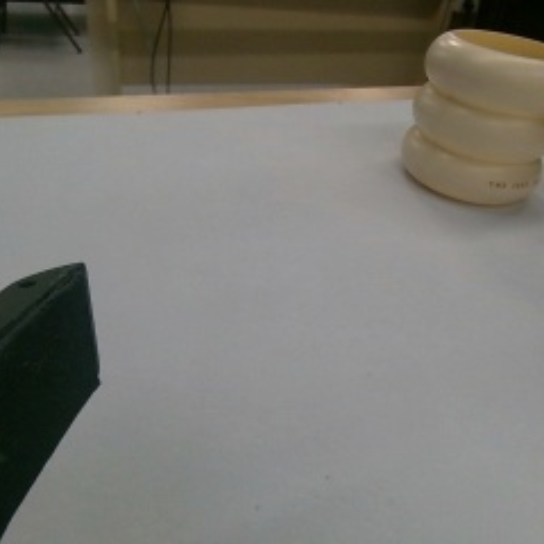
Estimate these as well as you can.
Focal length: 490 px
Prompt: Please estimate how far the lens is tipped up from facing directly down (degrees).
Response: about 53 degrees

